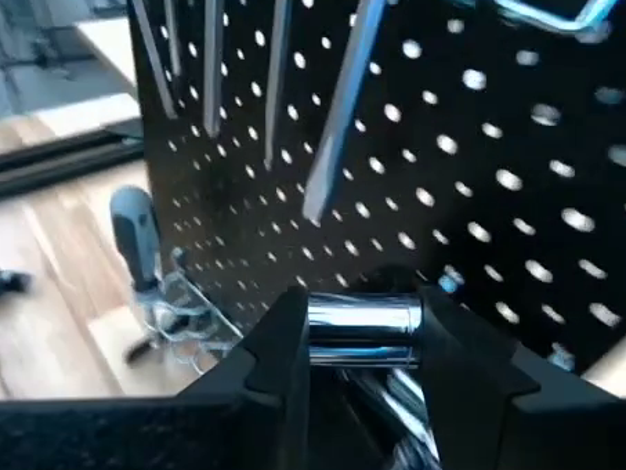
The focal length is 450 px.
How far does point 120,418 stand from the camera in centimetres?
3.5

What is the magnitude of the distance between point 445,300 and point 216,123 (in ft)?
0.59

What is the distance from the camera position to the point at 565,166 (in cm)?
12.9

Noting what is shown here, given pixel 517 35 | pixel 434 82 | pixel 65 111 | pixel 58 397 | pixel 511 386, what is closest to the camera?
pixel 511 386

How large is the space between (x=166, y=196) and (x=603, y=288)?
0.27m

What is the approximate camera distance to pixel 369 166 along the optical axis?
0.592 ft

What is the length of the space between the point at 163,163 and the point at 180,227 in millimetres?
49

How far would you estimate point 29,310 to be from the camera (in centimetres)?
46.9

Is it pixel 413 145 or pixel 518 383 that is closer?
pixel 518 383

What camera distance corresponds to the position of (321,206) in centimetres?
20.6

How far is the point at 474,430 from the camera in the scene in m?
0.07

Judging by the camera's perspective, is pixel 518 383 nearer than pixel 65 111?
Yes

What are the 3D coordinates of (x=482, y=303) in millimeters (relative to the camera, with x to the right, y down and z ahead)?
(65, 26, 169)

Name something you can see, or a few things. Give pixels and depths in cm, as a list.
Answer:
- short polished chrome cylinder [362,318]: 9.9 cm

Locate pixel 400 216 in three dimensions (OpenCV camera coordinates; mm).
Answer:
(35, -8, 181)

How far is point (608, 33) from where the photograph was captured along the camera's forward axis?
0.355 feet

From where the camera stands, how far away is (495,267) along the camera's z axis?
16.0cm

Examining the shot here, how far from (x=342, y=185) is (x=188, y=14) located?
11.6 cm
